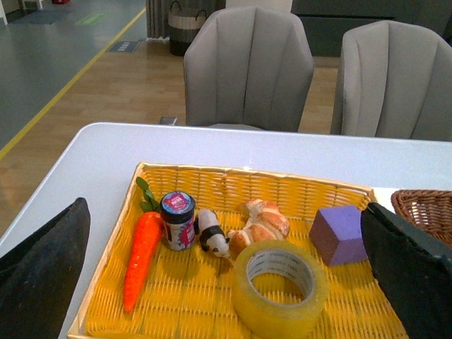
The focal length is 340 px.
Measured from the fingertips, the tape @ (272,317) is thirty-three centimetres away.
